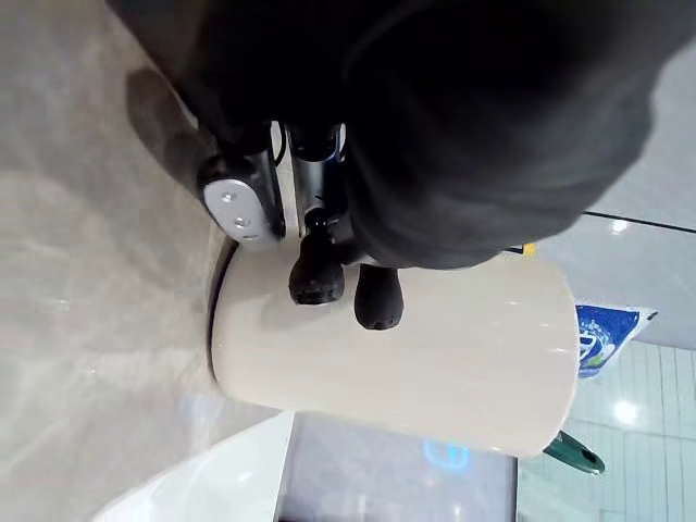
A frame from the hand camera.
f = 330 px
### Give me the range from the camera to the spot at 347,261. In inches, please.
4.2 inches

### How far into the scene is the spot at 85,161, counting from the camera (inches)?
2.5 inches

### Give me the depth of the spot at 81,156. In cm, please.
6.2 centimeters

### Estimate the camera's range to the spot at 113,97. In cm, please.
6.4 centimeters

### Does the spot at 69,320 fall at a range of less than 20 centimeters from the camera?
yes

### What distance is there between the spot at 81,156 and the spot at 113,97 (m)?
0.013 meters

